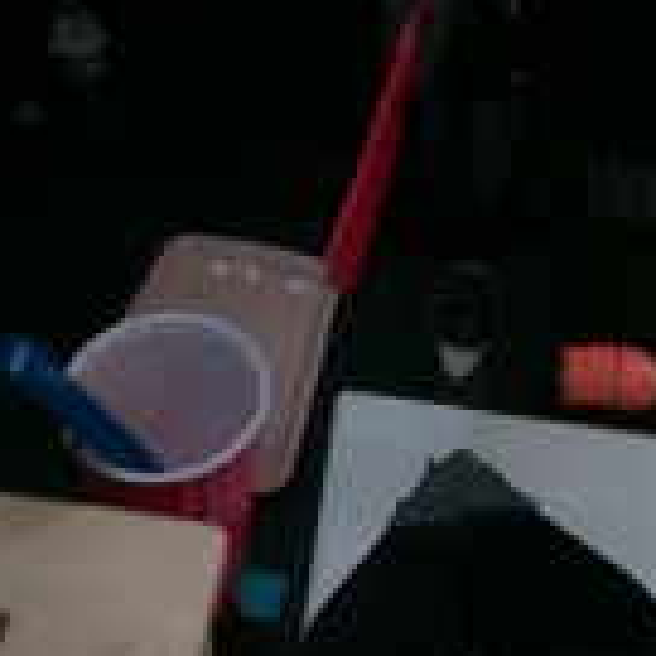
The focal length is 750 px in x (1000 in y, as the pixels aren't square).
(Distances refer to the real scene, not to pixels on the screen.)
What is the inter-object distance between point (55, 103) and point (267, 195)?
26.4 cm

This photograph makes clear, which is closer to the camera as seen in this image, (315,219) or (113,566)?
(113,566)

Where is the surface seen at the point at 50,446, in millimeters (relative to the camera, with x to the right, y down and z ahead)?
(-171, 56, 489)

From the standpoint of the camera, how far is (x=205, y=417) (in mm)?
414

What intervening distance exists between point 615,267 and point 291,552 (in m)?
0.393

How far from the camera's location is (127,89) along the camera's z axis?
2.813ft

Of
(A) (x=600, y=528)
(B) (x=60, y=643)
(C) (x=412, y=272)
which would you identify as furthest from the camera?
(C) (x=412, y=272)

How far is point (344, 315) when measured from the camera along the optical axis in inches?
23.12

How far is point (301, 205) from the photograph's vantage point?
70.7cm

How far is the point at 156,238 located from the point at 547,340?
335mm

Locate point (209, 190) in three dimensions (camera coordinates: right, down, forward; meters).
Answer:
(-0.107, -0.095, 0.719)

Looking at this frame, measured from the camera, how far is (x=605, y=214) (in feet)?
2.342

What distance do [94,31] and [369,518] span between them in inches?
24.58

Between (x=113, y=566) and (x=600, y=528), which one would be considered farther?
(x=600, y=528)

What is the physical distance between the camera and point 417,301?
60.5 centimetres

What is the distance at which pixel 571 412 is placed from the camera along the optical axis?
52.6cm

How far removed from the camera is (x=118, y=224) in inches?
26.57

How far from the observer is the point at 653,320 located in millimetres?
607

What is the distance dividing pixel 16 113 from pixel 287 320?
389mm

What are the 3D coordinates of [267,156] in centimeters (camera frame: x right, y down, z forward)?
(-5.8, -12.7, 76.0)

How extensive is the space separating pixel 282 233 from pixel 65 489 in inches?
10.76

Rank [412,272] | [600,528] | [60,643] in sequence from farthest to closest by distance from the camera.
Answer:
[412,272] → [600,528] → [60,643]

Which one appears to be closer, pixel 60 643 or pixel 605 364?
pixel 60 643
